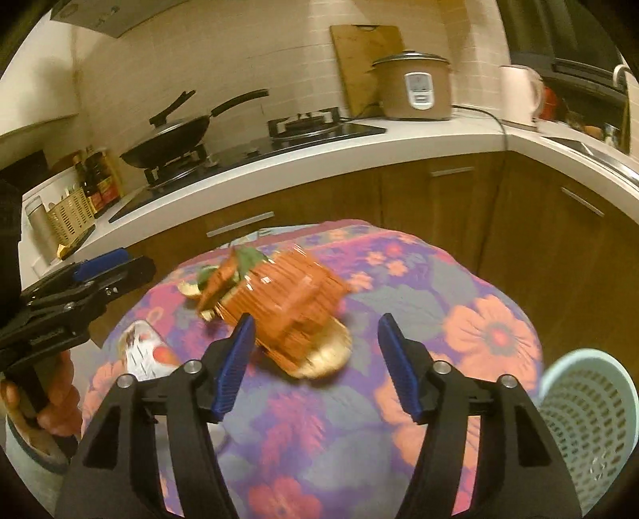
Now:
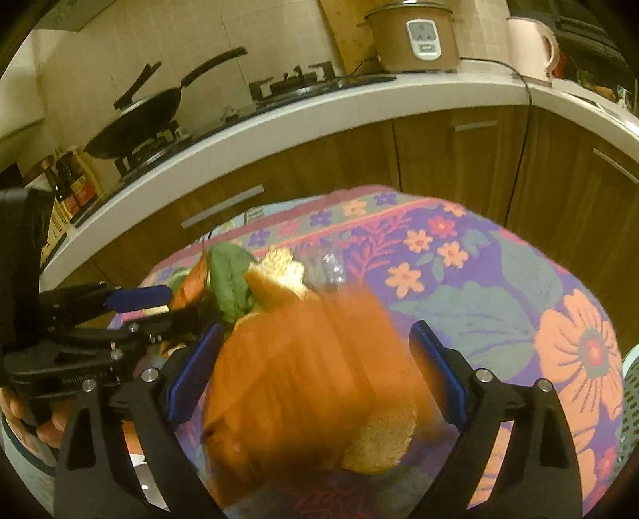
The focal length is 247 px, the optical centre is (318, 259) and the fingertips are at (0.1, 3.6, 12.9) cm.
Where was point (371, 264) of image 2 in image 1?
[341, 271]
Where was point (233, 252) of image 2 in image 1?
[254, 253]
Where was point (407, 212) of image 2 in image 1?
[373, 239]
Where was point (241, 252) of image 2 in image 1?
[259, 253]
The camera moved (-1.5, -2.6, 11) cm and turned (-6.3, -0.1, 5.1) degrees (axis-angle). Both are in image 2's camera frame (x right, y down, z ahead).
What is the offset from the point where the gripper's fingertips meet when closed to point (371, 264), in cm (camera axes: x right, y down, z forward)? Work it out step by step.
Match in image 1: (341, 271)
Lens distortion: small
Corrected for the turn = (341, 271) rotated by (6.3, 0.1, -5.1) degrees = (341, 242)
Parallax in x = 341 - 371 = -30 px
Pixels from centre = 341 - 318 = 23 px
Depth = (focal length * move right - pixels from centre * move ahead) / parallax = (247 * (-1.5) - 23 * 11) / (-30) = (-370.5 - 253) / (-30) = -623.5 / (-30) = 20.8 cm
Right of the camera = (x - centre x) * depth / focal length = (371 - 318) * 20.8 / 247 = 4.5 cm
Down from the camera = (y - centre y) * depth / focal length = (264 - 259) * 20.8 / 247 = 0.4 cm
Offset = (right, down, depth) - fingertips = (4.5, 0.4, 20.8) - (0.1, 3.6, 12.9) = (4.4, -3.2, 7.9) cm
Between the fingers? no
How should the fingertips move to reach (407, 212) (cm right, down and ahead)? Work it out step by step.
Match in image 1: (373, 239)
Lens distortion: too large to triangulate
Depth ≈ 23.6 cm
Right of the camera ≈ 9.1 cm
Down from the camera ≈ -4.8 cm
Offset = (right, down, depth) - fingertips = (9.1, -4.8, 23.6) - (0.1, 3.6, 12.9) = (9.0, -8.4, 10.7) cm
Between the fingers? no
